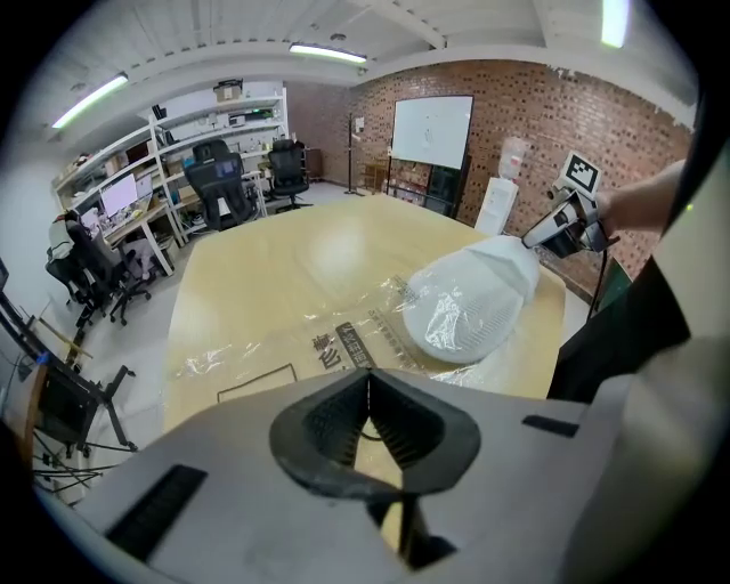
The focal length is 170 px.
In this picture, how far from the camera is the surface at (x=486, y=179)? Tell me briefly. Answer: Close to 178.3 cm.
In this picture, how far from the camera is the surface at (x=229, y=322)? Tell me briefly. Answer: Close to 16.6 cm.
In this picture, how far from the camera is the surface at (x=291, y=323)? Tell me briefly. Answer: Close to 17.2 cm.
